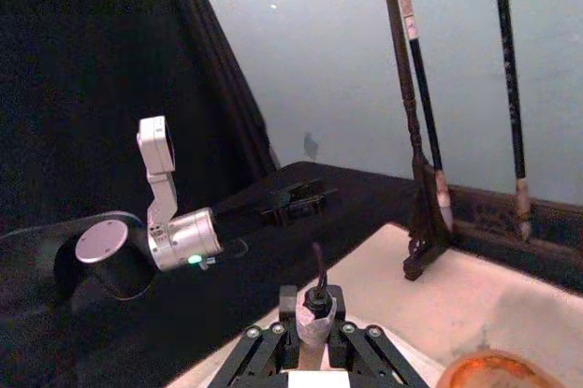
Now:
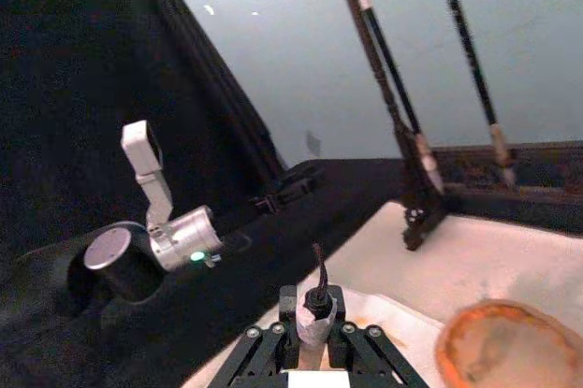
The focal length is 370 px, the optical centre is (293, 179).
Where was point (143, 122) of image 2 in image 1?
[161, 120]
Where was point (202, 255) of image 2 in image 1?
[200, 259]
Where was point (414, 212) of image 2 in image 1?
[418, 243]
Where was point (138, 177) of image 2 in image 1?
[149, 175]
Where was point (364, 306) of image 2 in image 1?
hidden
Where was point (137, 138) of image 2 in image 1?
[154, 136]
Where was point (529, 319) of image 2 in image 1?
[531, 377]
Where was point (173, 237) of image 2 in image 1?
[173, 238]
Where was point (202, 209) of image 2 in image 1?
[205, 212]
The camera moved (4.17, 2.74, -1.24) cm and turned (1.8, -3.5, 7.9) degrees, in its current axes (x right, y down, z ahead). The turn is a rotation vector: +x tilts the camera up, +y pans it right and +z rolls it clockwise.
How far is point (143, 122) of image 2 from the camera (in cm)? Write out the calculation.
Same point in image 1: (161, 120)
Lens distortion: small
Corrected for the turn = (161, 120) rotated by (-1.8, 3.5, -7.9) degrees = (180, 150)
Disparity in x = 180 - 143 = 37 px
Pixels from centre = 180 - 293 = -113 px
Depth = (focal length · move right - pixels from centre · move ahead) / disparity = (370 · 4.17 - (-113) · (-1.24)) / 37 = (1542.9 - 140.12) / 37 = 1402.78 / 37 = 37.9 cm
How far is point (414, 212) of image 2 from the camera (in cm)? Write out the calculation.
Same point in image 1: (418, 243)
Lens distortion: small
Corrected for the turn = (418, 243) rotated by (-1.8, 3.5, -7.9) degrees = (453, 237)
Disparity in x = 453 - 414 = 39 px
Pixels from centre = 453 - 293 = 160 px
Depth = (focal length · move right - pixels from centre · move ahead) / disparity = (370 · 4.17 - 160 · (-1.24)) / 39 = (1542.9 - (-198.4)) / 39 = 1741.3 / 39 = 44.6 cm
